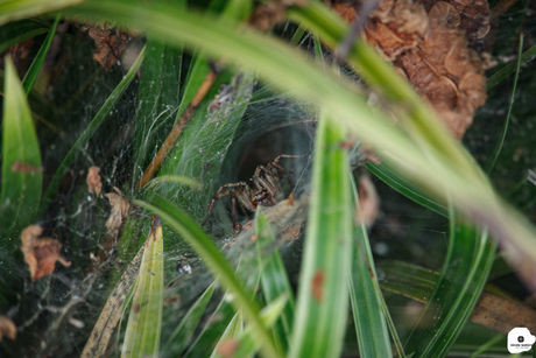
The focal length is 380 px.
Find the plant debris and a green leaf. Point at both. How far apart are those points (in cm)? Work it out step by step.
Plant debris: at (40, 252), depth ≈ 11.2 cm
Green leaf: at (90, 132), depth ≈ 13.4 cm
Difference in the image plane ≈ 3.8 cm
Depth difference = 13.4 - 11.2 = 2.2 cm
Straight-line distance = sqrt(difference in the image plane^2 + depth difference^2) = sqrt(3.8^2 + 2.2^2) = 4.4 cm
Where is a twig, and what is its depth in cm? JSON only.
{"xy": [177, 128], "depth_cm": 12.6}
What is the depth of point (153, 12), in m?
0.083
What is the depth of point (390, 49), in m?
0.107
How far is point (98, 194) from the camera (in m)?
0.128
